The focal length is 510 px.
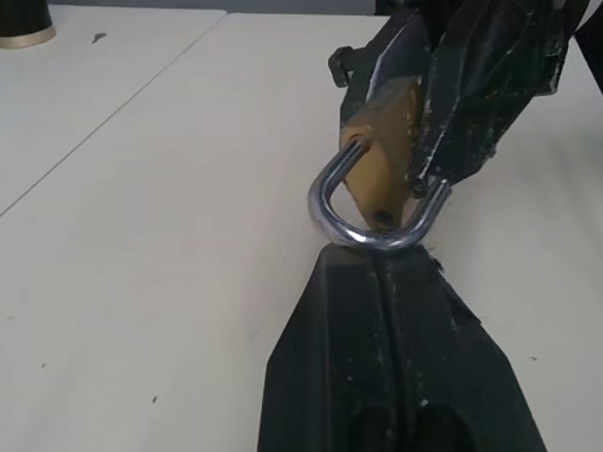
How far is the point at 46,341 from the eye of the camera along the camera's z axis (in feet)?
0.747

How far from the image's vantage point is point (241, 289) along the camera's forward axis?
24.4 cm

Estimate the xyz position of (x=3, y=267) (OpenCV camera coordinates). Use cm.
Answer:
(-15.2, 2.1, 26.6)

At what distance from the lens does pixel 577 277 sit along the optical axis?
0.775ft

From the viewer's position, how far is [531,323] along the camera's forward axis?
21.8cm

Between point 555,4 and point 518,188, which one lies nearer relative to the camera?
point 555,4

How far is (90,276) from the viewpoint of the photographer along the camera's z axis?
10.09 inches

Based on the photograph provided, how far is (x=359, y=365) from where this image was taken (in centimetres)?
6.3

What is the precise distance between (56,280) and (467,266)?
201 millimetres

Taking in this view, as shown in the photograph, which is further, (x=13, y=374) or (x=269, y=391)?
(x=13, y=374)

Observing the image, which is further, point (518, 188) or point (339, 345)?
point (518, 188)

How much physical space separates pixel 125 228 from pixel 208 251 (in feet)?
0.175

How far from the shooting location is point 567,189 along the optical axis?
28.7cm

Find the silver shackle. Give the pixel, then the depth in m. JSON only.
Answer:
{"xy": [353, 228], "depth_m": 0.084}

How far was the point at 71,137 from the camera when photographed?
0.366 meters

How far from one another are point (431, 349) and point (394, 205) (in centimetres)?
3.6

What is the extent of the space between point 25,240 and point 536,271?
0.266 metres

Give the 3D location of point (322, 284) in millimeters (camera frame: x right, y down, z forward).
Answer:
(3, 9, 76)
